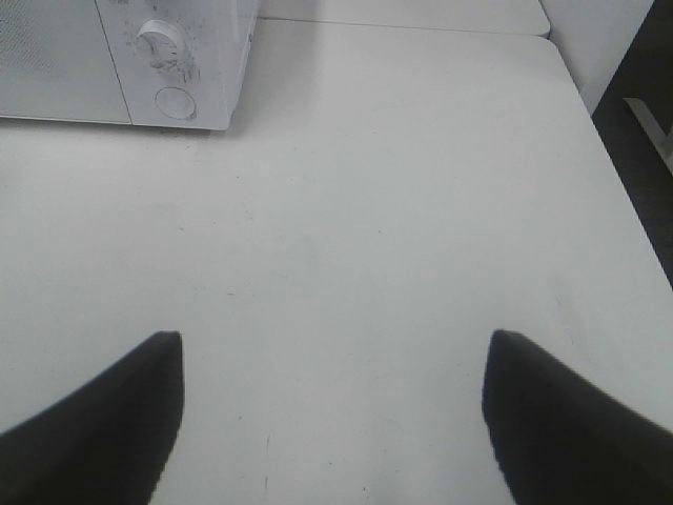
1. What's the range from the camera to the surface at (x=477, y=439)?
1) 11.3cm
2) 19.9cm
3) 35.1cm
3
2. At what distance from the camera does the surface at (x=430, y=318) appear?
1) 19.6cm
2) 40.9cm
2
3. Tell me how far into the scene the surface at (x=569, y=199) sits, measured from the camera.
1) 231.1cm
2) 50.6cm
3) 108.1cm
4) 493.9cm
2
4. Quick one: depth of the surface at (x=130, y=399)?
1) 15.5cm
2) 9.0cm
3) 5.2cm
2
5. Say the depth of the surface at (x=73, y=174).
1) 49.3cm
2) 27.9cm
1
6. What is the distance between the surface at (x=569, y=199) and the surface at (x=477, y=439), measured point to point?
1) 7.6cm
2) 14.2cm
3) 26.3cm
4) 4.1cm
3
7. Work out how far the surface at (x=98, y=481) is from the camera's viewpoint.
1) 3.6cm
2) 7.8cm
2
